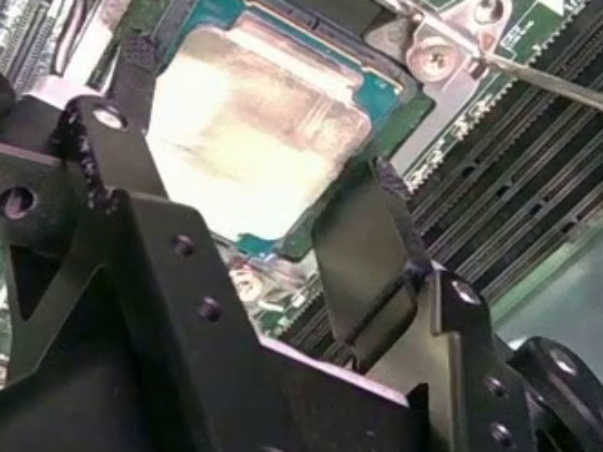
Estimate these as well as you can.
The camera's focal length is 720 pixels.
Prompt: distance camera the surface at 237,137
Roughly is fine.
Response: 6 inches

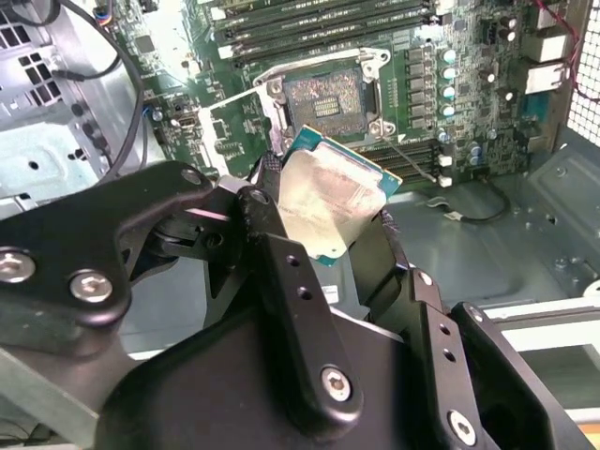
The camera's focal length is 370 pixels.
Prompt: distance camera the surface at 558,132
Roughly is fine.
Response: 11 inches

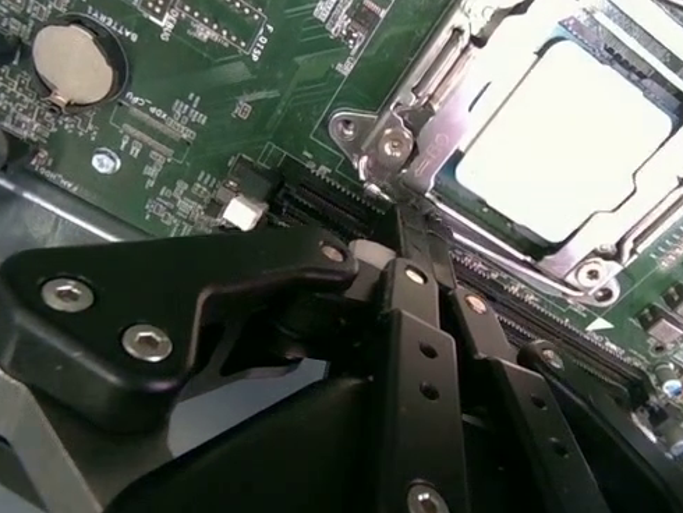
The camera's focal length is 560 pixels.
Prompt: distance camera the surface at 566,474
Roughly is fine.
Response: 3 inches

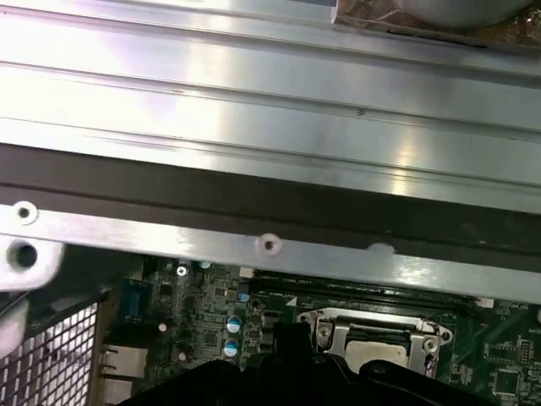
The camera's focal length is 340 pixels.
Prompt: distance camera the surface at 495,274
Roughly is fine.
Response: 3 inches

